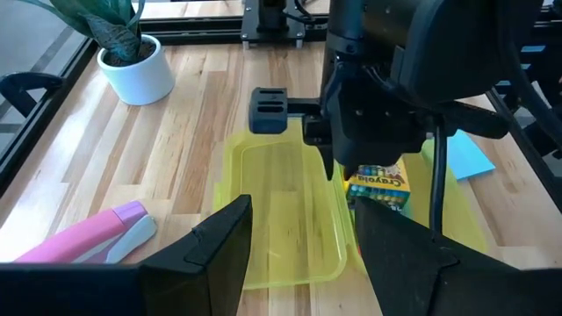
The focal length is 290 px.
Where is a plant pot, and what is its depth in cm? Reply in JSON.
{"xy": [141, 82], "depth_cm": 44.5}
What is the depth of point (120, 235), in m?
0.300
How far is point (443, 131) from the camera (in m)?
0.184
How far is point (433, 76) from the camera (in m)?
0.138
